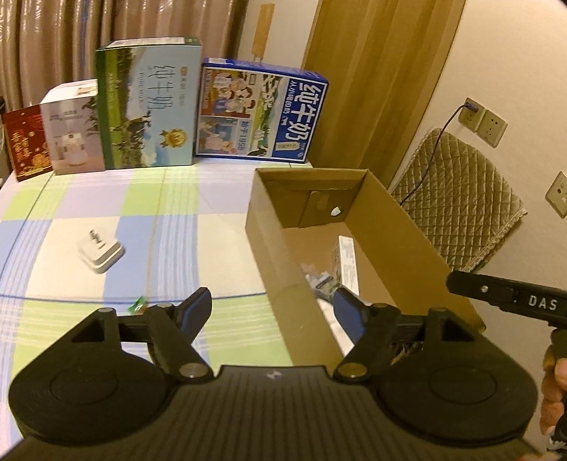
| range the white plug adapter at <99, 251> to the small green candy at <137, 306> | 10.4 cm |
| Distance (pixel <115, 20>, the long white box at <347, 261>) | 143.3 cm |
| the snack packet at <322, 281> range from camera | 36.0 cm |
